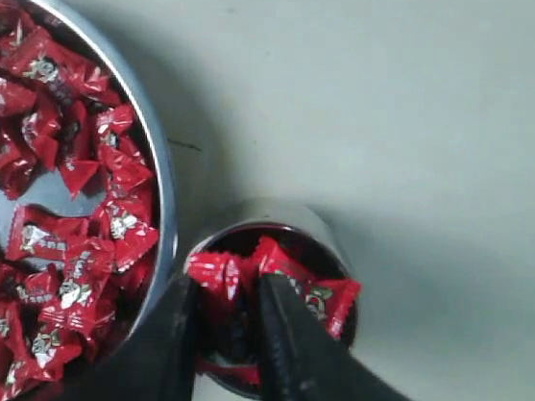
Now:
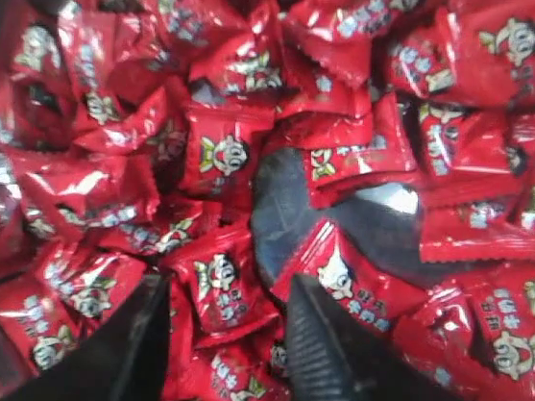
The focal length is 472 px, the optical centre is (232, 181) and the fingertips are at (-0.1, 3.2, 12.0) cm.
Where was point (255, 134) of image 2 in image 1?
out of view
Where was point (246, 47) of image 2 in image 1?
out of view
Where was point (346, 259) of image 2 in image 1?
[35, 220]
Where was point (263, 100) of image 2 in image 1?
out of view
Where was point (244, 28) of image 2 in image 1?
out of view
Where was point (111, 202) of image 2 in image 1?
out of view
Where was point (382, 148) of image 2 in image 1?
[8, 151]
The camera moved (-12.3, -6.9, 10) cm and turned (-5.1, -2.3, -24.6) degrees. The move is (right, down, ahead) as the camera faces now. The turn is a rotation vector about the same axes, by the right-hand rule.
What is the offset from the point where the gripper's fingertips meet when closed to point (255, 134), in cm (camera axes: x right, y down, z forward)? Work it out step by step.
Same point in image 1: out of view, so can't triangulate
Depth by eye ≈ 14.3 cm
Right of the camera = (x − centre x) × depth / focal length = (255 − 232) × 14.3 / 472 = 0.7 cm
Down from the camera = (y − centre y) × depth / focal length = (134 − 181) × 14.3 / 472 = -1.4 cm
Offset = (right, down, depth) − fingertips = (0.7, -1.4, 14.3) − (-0.1, 3.2, 12.0) = (0.8, -4.6, 2.3) cm
Between the fingers? no
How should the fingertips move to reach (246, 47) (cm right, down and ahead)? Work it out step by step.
Same point in image 1: out of view, so can't triangulate
Depth by eye ≈ 13.0 cm
Right of the camera = (x − centre x) × depth / focal length = (246 − 232) × 13.0 / 472 = 0.4 cm
Down from the camera = (y − centre y) × depth / focal length = (47 − 181) × 13.0 / 472 = -3.7 cm
Offset = (right, down, depth) − fingertips = (0.4, -3.7, 13.0) − (-0.1, 3.2, 12.0) = (0.5, -6.9, 1.0) cm
Between the fingers? no
